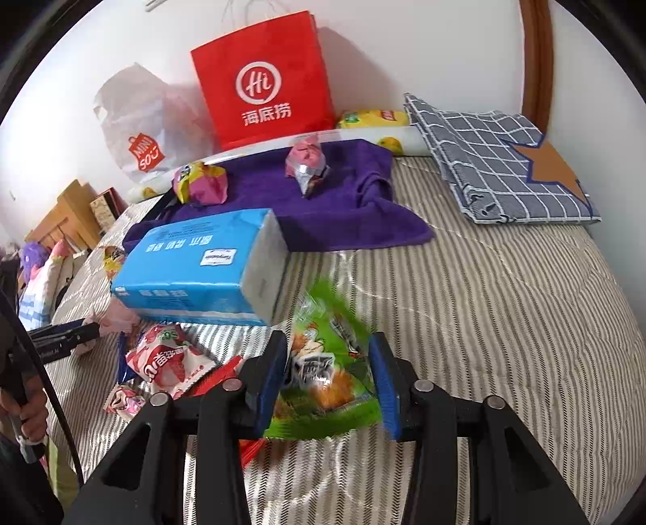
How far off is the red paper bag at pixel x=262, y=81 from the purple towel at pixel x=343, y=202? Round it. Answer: Roughly 0.29 m
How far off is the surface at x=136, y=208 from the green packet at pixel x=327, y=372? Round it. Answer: Roughly 0.58 m
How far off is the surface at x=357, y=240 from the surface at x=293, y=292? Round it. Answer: Roughly 0.07 m
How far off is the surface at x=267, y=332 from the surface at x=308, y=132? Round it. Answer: Roughly 0.36 m
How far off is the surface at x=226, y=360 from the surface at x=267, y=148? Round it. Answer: Roughly 0.34 m
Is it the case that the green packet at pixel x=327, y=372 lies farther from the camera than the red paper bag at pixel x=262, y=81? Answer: Nope
